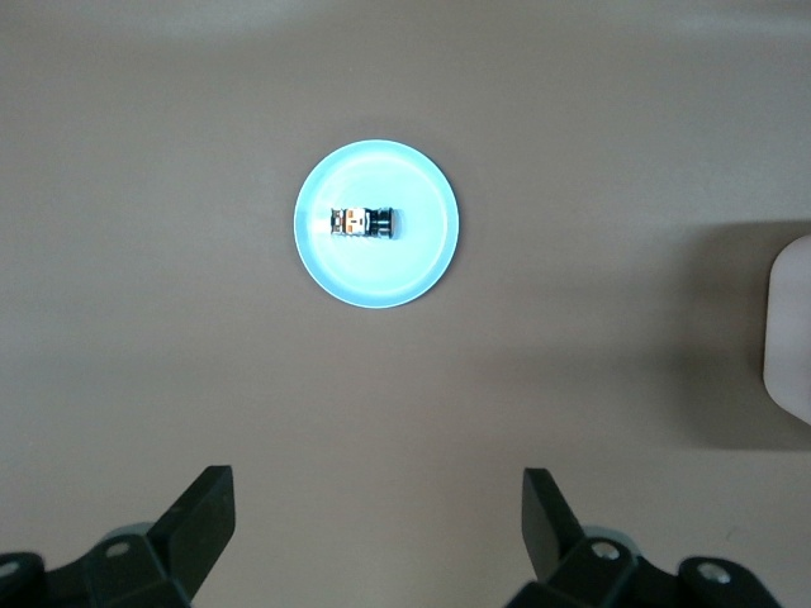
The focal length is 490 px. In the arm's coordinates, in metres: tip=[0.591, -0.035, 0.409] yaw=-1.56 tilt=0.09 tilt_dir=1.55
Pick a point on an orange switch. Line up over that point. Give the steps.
Orange switch: at (364, 221)
Spot straight below the gripper: (432, 332)
Gap right in the image: about -0.071 m
Gap up in the image: about 0.128 m
Image right, in the arm's axes = (cos(yaw), sin(yaw)) = (cos(-1.56), sin(-1.56)) = (0.011, -1.000)
Image up, in the arm's axes = (-sin(yaw), cos(yaw)) = (1.000, 0.011)
Move = gap right * image right + gap up * image up = -0.071 * (0.011, -1.000) + 0.128 * (1.000, 0.011) = (0.127, 0.072) m
Goal = tip + move = (0.591, -0.035) + (0.127, 0.072) = (0.718, 0.037) m
Length of the move = sqrt(0.127^2 + 0.072^2) = 0.146 m
Already lined up (within 0.02 m)? 0.146 >= 0.02, so no
